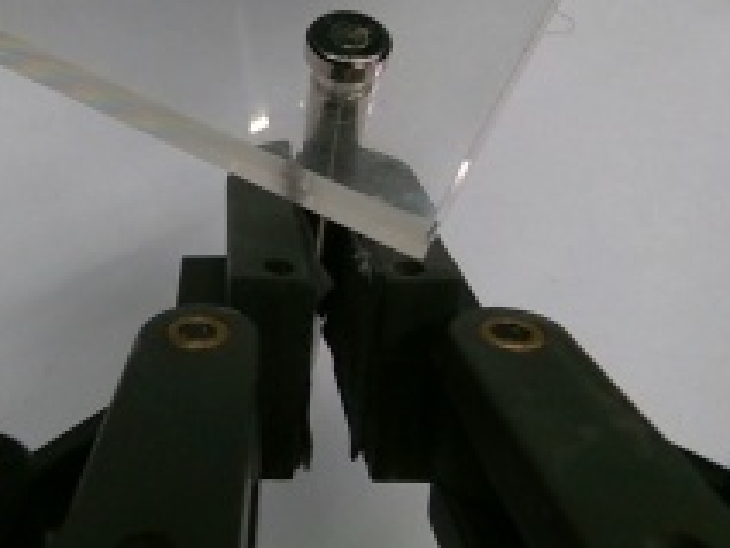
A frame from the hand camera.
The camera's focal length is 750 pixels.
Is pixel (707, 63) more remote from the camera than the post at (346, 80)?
Yes.
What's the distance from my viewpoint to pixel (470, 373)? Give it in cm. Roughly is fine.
Approx. 7 cm.
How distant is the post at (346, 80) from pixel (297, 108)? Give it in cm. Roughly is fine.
Approx. 7 cm.
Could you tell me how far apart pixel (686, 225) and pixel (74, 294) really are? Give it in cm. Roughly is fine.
Approx. 13 cm.
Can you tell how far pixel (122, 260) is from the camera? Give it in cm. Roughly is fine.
Approx. 12 cm.
